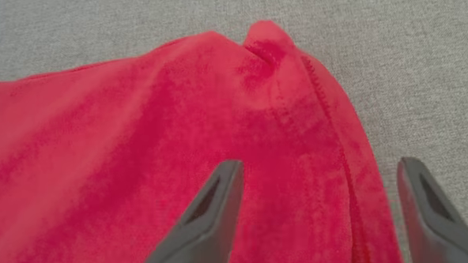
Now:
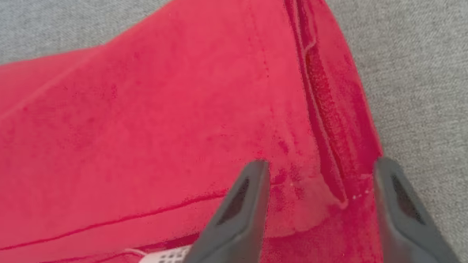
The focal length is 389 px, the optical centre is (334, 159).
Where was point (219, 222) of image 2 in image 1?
on the gripper
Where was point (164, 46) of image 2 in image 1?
hidden
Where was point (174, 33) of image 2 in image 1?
hidden
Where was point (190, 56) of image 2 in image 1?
hidden
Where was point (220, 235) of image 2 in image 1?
on the gripper
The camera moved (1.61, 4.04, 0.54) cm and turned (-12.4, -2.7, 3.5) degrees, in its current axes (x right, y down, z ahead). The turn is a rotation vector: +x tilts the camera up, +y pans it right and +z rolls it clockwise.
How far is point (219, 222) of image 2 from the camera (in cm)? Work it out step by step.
Match in image 1: it moves with the camera, so can't triangulate
Estimated depth ≈ 8.6 cm
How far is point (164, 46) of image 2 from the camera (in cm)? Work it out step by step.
Match in image 1: hidden, so can't triangulate
Estimated depth ≈ 14.0 cm
